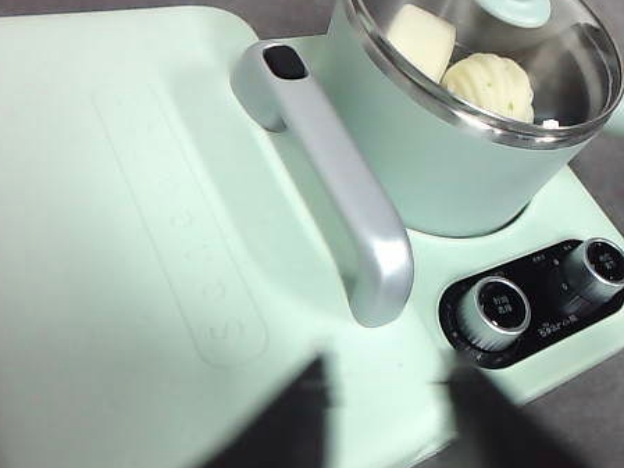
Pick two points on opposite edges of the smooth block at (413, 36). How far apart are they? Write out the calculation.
Real size: about 3.6 cm
Edge pixels: (392, 24), (450, 57)
Apparent size = sqrt((450 - 392)^2 + (57 - 24)^2) = 67 px
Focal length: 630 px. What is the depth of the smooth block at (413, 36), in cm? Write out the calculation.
Depth = focal length * real size / apparent size = 630 * 3.6 / 67 = 33.9 cm
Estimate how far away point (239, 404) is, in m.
0.231
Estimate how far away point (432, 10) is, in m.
0.380
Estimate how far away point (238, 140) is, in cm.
30.1
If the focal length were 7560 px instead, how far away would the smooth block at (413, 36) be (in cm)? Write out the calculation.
Depth = focal length * real size / apparent size = 7560 * 3.6 / 67 = 406.2 cm
